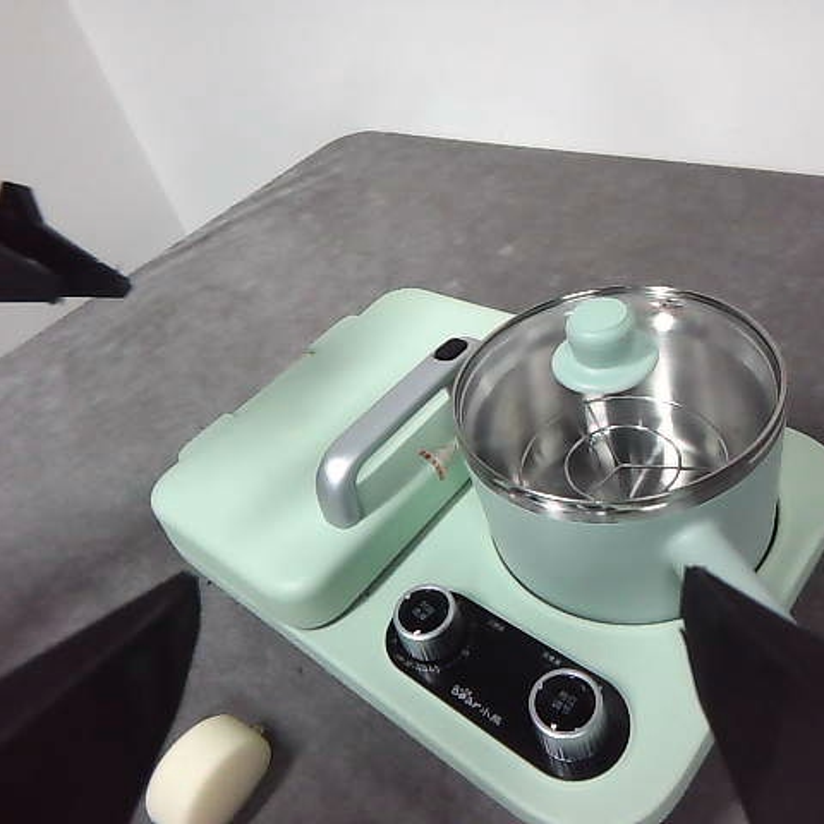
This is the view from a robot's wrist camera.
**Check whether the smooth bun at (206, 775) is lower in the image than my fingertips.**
Yes.

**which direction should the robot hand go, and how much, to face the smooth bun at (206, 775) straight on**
The offset is 11.7 centimeters left and 24.1 centimeters down.

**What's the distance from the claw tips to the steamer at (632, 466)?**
27.7 centimeters away.

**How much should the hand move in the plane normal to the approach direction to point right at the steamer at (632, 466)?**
Aligning the claw with the steamer at (632, 466) in the tool frame takes 9.5 centimeters right and 9.3 centimeters down.

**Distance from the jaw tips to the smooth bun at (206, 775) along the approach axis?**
19.4 centimeters in the pointing direction.

